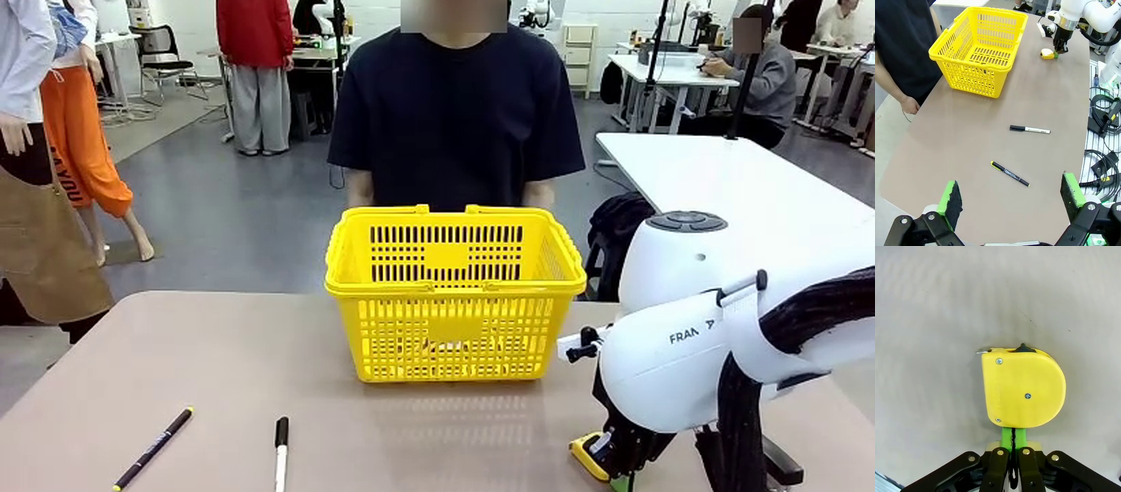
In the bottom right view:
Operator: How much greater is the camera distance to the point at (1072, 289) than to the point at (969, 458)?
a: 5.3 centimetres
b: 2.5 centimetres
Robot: b
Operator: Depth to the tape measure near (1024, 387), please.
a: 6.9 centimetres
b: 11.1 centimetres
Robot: b
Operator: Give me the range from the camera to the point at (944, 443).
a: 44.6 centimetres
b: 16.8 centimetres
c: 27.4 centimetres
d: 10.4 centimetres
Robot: b
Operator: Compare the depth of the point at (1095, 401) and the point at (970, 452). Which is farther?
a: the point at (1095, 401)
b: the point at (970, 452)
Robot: a
